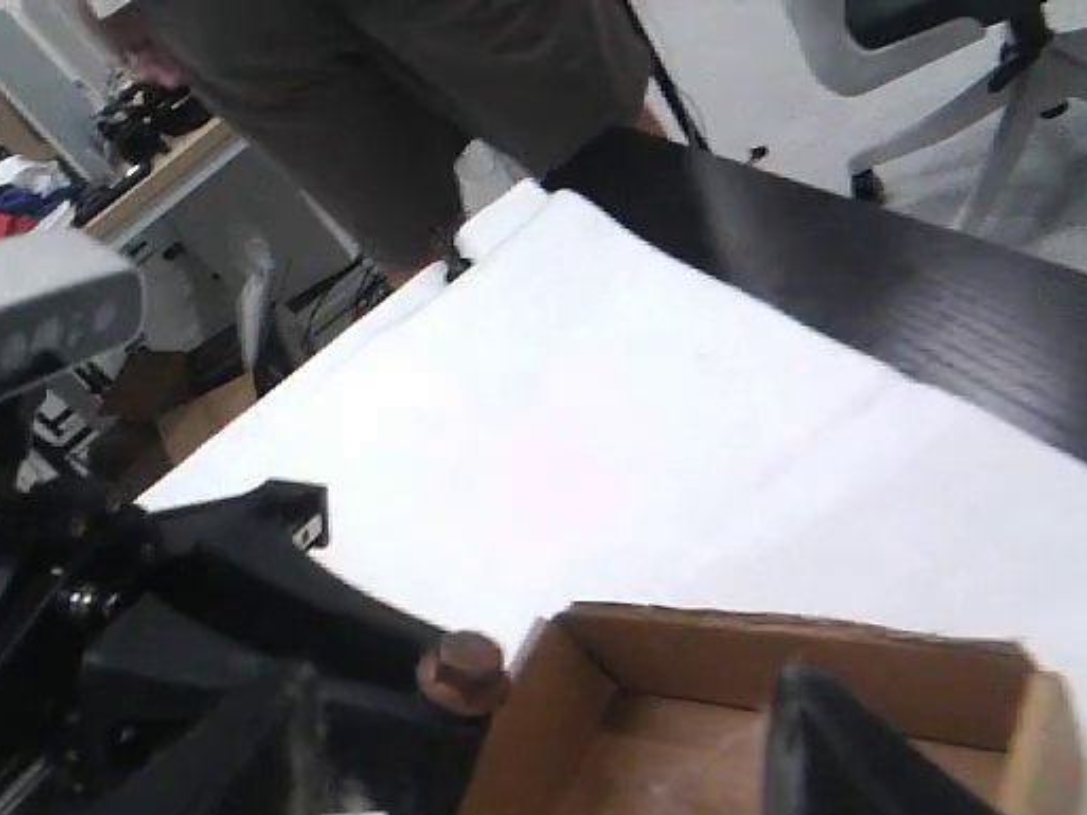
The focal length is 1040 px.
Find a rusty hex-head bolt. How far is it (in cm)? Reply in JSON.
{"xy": [465, 678], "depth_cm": 22.2}
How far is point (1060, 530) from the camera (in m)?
0.298
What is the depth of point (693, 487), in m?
0.402
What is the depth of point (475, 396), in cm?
55.0
